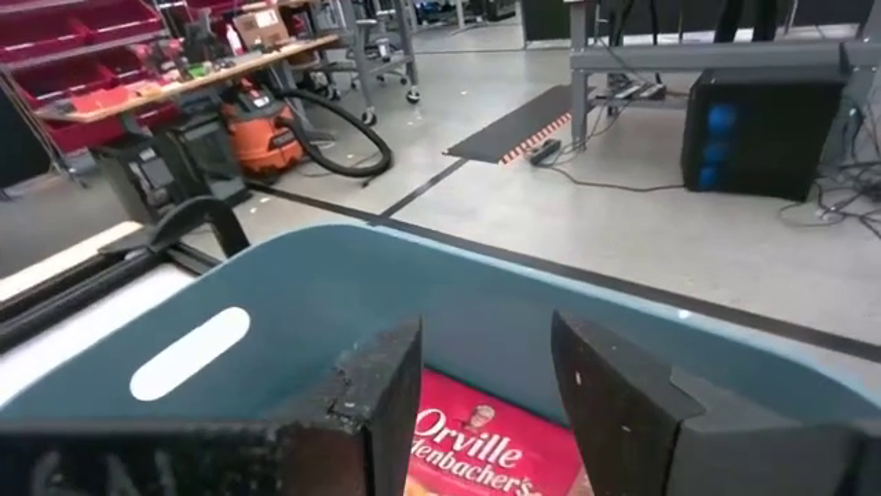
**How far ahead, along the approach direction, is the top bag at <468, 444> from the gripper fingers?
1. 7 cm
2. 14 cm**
1. 7 cm

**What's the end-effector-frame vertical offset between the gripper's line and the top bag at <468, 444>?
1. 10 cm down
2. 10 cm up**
1. 10 cm down

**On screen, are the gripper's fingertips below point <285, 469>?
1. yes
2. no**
2. no

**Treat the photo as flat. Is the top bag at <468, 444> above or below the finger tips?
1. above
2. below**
2. below

